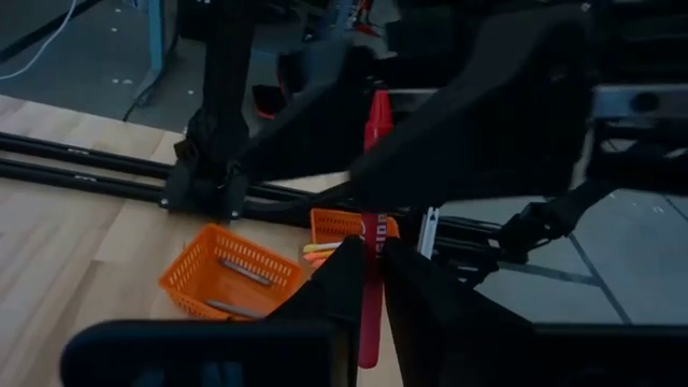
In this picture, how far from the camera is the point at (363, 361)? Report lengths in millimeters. 112mm.
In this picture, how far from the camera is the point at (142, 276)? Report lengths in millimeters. 470mm.
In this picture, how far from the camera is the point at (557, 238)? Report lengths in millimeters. 665mm.
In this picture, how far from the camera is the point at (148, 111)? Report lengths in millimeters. 1986mm.
